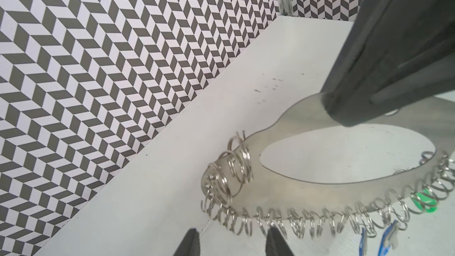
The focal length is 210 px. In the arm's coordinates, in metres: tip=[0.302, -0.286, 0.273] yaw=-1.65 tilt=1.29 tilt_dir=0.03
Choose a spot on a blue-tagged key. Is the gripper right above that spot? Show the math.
Blue-tagged key: pixel (392, 244)
Where the gripper would land: below the image
Error right in the image ≈ 0.128 m
Error up in the image ≈ 0.049 m
Image right, in the arm's axes = (cos(yaw), sin(yaw)) = (cos(-1.65), sin(-1.65)) = (-0.079, -0.997)
Image up, in the arm's axes = (-sin(yaw), cos(yaw)) = (0.997, -0.079)
Move = error right · image right + error up · image up = 0.128 · (-0.079, -0.997) + 0.049 · (0.997, -0.079) = (0.039, -0.131) m
New position = tip + move = (0.302, -0.286) + (0.039, -0.131) = (0.341, -0.417) m
Length of the move = √(0.039² + (-0.131)²) = 0.137 m
Lined up (within 0.02 m)? 0.137 ≥ 0.02, so no
